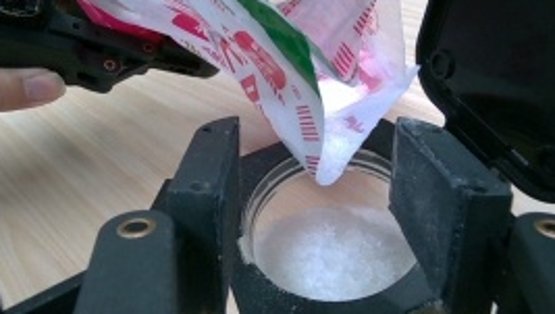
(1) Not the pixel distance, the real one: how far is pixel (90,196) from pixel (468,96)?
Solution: Estimated: 22.2 centimeters.
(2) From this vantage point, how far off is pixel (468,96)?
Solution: Roughly 14.4 centimeters from the viewpoint.
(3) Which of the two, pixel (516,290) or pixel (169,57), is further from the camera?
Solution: Pixel (169,57) is the more distant one.
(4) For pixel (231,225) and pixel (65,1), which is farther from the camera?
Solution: pixel (65,1)
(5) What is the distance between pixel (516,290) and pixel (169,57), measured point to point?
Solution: Just about 19.8 centimeters.
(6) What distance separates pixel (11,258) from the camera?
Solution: I'd say 25.3 centimeters.
